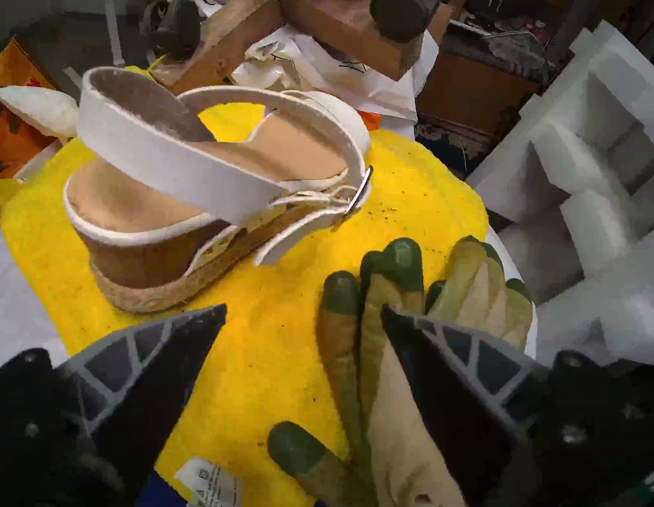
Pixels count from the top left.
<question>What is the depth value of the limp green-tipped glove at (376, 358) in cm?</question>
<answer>16.3 cm</answer>
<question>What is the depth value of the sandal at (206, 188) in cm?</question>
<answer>9.2 cm</answer>
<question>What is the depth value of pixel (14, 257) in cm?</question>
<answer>14.0 cm</answer>
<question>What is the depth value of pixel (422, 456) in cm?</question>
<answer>15.9 cm</answer>
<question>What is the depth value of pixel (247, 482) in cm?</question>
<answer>14.5 cm</answer>
